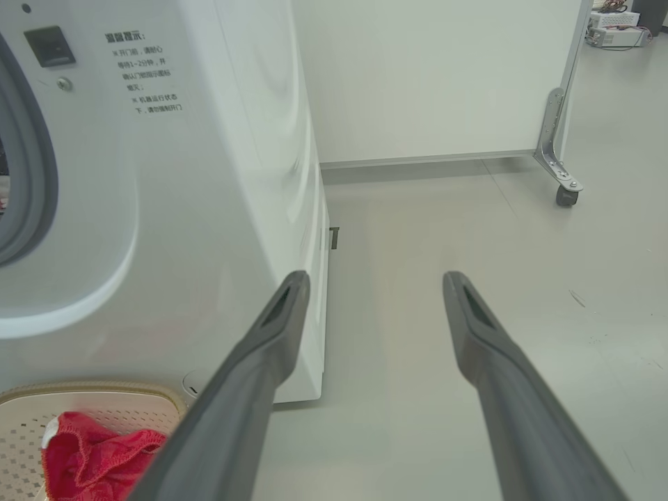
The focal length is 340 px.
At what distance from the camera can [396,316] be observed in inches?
22.15

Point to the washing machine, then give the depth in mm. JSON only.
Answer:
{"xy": [229, 174], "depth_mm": 236}

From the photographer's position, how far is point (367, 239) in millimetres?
730

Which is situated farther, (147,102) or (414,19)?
(414,19)

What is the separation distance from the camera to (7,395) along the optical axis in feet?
1.255

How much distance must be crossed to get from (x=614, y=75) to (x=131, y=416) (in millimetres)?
2074

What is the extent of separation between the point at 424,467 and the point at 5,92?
498mm

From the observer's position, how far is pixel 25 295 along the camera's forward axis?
0.336m

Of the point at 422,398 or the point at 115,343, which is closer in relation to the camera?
the point at 115,343

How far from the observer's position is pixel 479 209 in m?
0.769

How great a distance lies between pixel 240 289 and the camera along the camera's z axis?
12.19 inches

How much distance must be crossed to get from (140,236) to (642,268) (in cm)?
77.4

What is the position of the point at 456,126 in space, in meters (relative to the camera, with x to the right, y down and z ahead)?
(0.297, -0.300, 0.806)

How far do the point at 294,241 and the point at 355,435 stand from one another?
257mm

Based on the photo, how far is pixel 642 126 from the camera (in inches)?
39.25

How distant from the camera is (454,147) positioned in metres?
0.840

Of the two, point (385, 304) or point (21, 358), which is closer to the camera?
point (21, 358)

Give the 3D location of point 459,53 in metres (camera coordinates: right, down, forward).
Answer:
(0.266, -0.419, 0.701)
